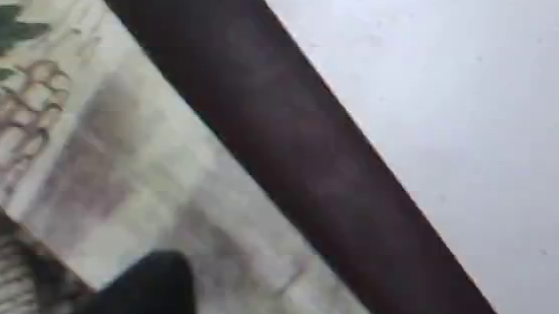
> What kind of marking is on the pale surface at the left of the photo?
A printed picture with green leaf shapes
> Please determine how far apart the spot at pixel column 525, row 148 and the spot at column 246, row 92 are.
0.060 m.
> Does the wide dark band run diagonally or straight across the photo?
It runs diagonally, from the upper left to the lower right.
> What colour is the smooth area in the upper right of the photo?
It is white or very pale grey.
